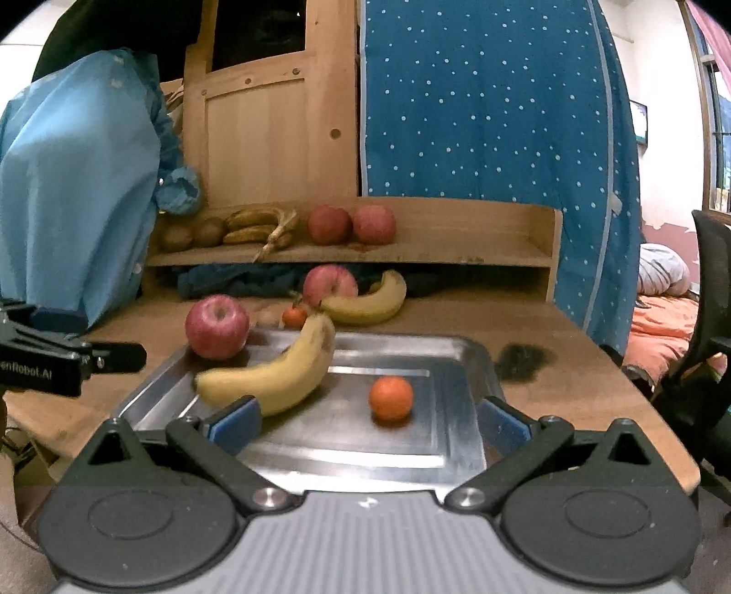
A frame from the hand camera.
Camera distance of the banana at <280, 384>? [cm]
I'd say 23.7cm.

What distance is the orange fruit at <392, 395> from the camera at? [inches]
Around 9.3in.

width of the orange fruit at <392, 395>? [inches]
1.3in

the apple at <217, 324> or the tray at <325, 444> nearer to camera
The tray sits closer.

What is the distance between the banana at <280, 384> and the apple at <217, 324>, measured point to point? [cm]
About 10.7cm, straight-line.

